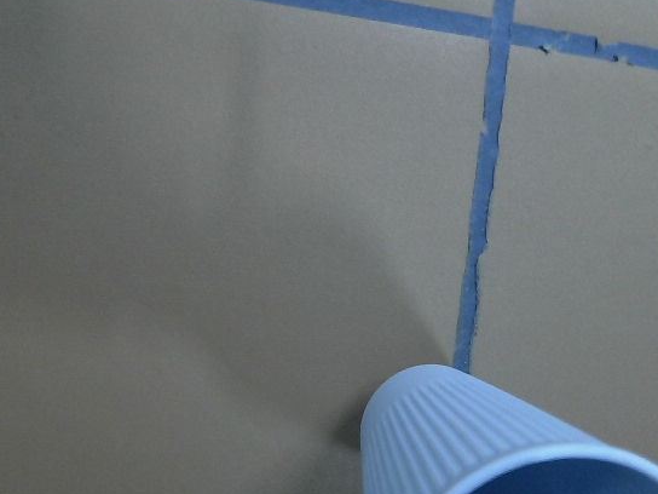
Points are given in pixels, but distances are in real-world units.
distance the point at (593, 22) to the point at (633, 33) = 2.1 cm.
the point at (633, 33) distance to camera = 26.1 cm.
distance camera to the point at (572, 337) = 26.0 cm.
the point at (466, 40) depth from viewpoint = 25.1 cm.
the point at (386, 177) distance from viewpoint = 24.8 cm.
